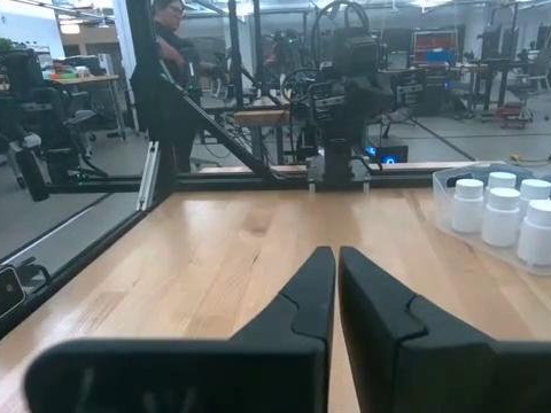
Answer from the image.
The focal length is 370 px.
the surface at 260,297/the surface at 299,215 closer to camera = the surface at 260,297
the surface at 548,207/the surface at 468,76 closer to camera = the surface at 548,207
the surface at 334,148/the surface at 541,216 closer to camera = the surface at 541,216
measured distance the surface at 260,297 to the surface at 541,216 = 34cm
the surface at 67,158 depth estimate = 81cm
